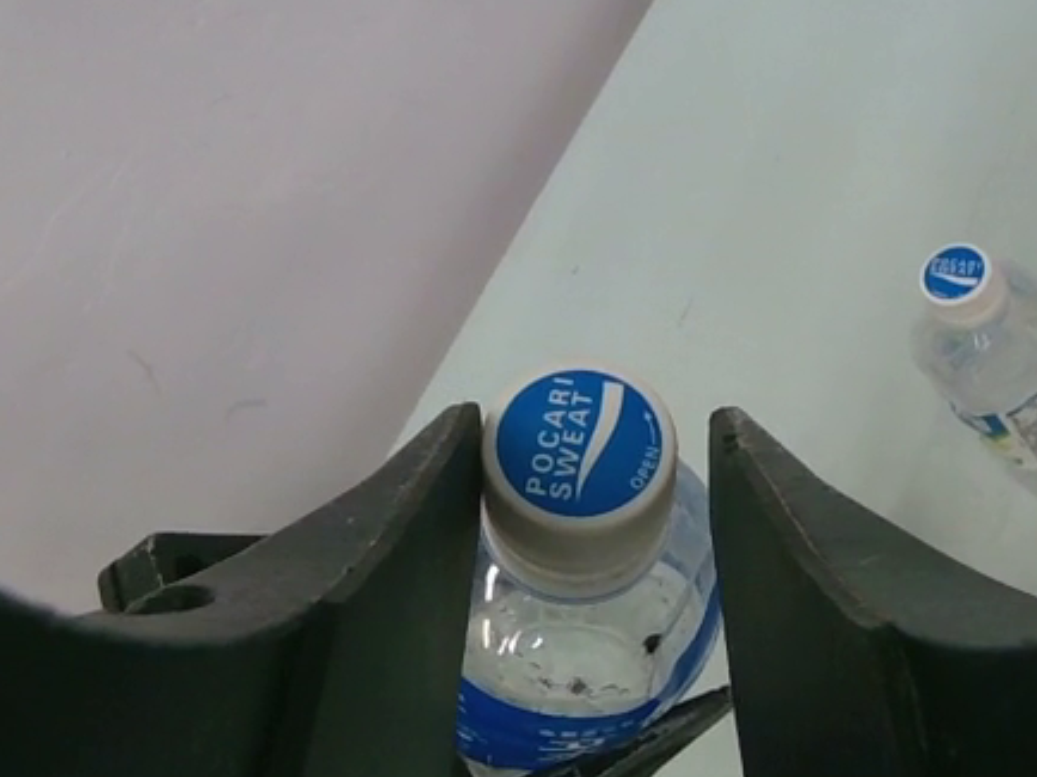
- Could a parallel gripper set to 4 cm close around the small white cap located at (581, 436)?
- yes
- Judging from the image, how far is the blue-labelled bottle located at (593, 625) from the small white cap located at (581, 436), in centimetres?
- 4.1 cm
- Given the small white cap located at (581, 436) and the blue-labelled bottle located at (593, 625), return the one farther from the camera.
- the blue-labelled bottle
